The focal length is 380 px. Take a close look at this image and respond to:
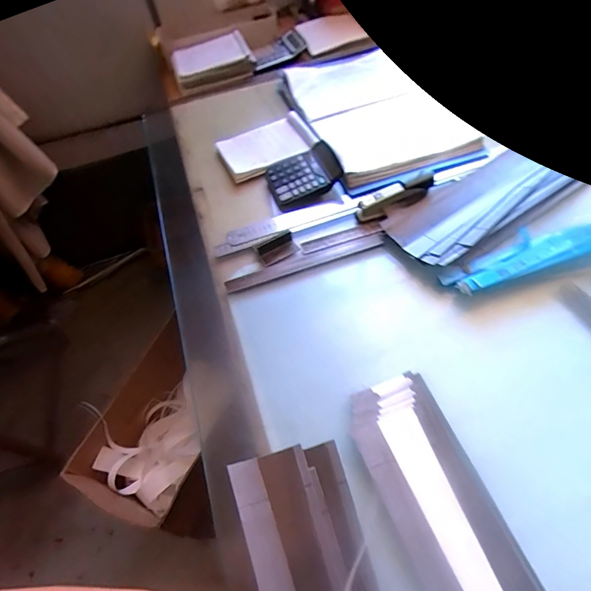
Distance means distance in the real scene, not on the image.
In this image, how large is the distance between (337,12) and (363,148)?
0.80m

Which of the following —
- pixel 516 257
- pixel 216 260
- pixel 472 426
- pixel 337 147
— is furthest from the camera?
pixel 337 147

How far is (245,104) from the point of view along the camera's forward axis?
1.03 metres

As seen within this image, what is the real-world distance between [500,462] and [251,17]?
1503mm

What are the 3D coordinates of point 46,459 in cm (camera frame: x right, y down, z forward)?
(-83.6, 54.9, 127.1)

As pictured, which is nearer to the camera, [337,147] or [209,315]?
[337,147]

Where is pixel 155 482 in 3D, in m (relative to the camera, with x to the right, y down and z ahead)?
(-0.332, 0.444, 0.901)

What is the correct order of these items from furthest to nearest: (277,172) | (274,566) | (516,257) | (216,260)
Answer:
(277,172), (216,260), (516,257), (274,566)

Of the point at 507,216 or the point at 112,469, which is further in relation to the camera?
the point at 112,469

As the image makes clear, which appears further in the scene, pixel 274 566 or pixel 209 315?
pixel 209 315

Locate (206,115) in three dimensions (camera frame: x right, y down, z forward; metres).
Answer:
(-0.233, -0.471, 0.989)

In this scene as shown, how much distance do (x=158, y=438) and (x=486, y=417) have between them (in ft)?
2.71

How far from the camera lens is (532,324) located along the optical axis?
578 mm

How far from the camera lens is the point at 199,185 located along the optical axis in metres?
0.83

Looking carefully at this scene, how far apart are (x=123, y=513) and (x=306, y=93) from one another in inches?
43.33

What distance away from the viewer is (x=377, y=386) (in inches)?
20.96

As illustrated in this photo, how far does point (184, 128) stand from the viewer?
3.208 ft

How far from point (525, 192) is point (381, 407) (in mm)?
505

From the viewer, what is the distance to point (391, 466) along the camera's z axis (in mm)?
468

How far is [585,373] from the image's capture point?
51.9cm

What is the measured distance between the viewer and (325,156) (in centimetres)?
79.7

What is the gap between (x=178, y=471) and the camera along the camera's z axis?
3.003 ft

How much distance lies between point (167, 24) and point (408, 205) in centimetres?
135.7
